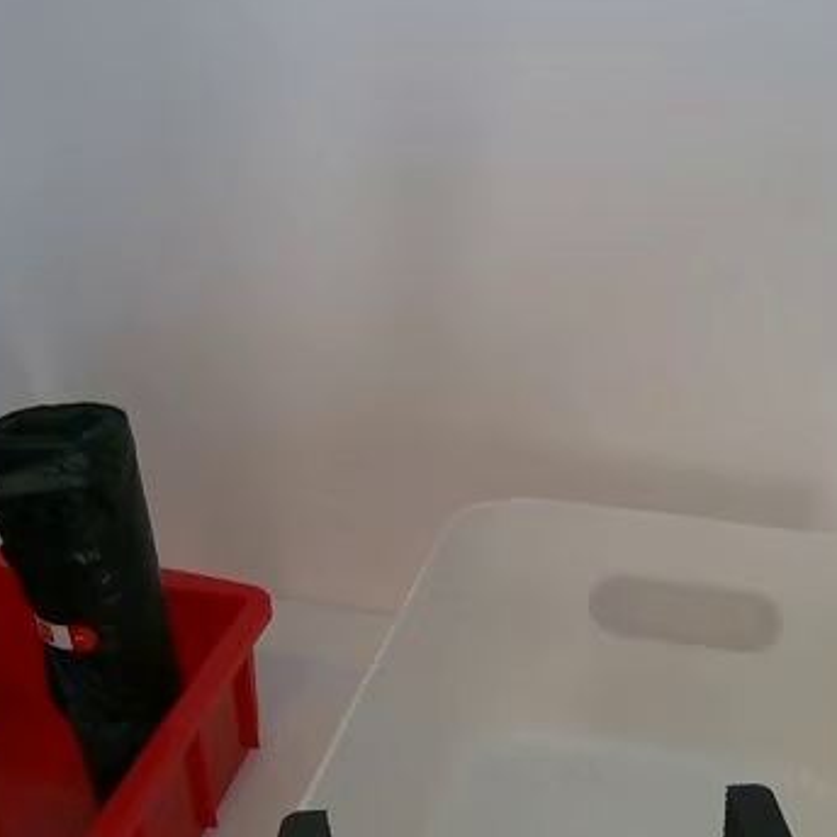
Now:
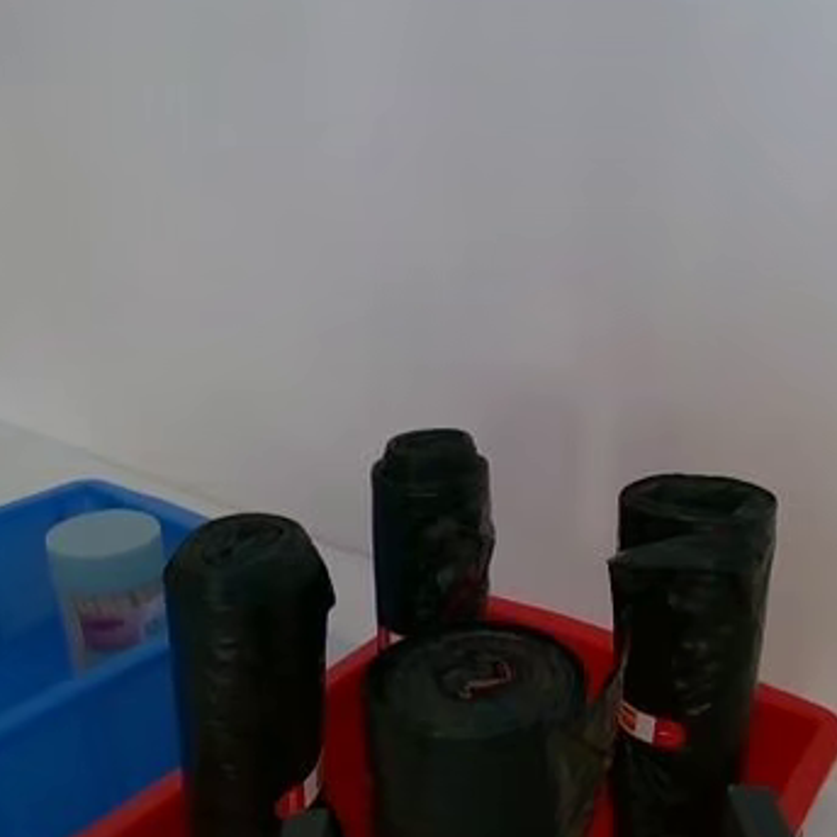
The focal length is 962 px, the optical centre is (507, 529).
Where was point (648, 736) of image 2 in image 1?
[67, 643]
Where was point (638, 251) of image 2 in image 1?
[31, 185]
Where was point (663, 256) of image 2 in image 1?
[56, 188]
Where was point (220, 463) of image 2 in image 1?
out of view
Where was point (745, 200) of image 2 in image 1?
[117, 130]
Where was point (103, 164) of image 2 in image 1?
out of view
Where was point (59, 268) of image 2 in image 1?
out of view
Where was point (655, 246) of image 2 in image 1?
[46, 179]
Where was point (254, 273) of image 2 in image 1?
out of view
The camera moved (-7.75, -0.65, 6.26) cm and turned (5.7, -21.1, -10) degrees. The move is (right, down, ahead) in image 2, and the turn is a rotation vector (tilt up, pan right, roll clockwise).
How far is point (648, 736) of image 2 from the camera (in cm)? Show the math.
In image 1: (67, 643)
Lens distortion: small
Without the rotation = (67, 643) rotated by (-5.7, 21.1, 10) degrees = (425, 684)
Shift in x = 425 − 648 = -223 px
Pixels from centre = 425 − 507 = -82 px
Depth = (focal length × move right − pixels from centre × move ahead) ÷ shift = (962 × (-7.75) − (-82) × 6.26) ÷ (-223) = (-7455.5 − (-513.32)) ÷ (-223) = -6942.18 ÷ (-223) = 31.1 cm
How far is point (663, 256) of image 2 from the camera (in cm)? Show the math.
In image 1: (56, 188)
Lens distortion: small
Without the rotation = (56, 188) rotated by (-5.7, 21.1, 10) degrees = (494, 280)
Shift in x = 494 − 663 = -169 px
Pixels from centre = 494 − 507 = -13 px
Depth = (focal length × move right − pixels from centre × move ahead) ÷ shift = (962 × (-7.75) − (-13) × 6.26) ÷ (-169) = (-7455.5 − (-81.38)) ÷ (-169) = -7374.12 ÷ (-169) = 43.6 cm
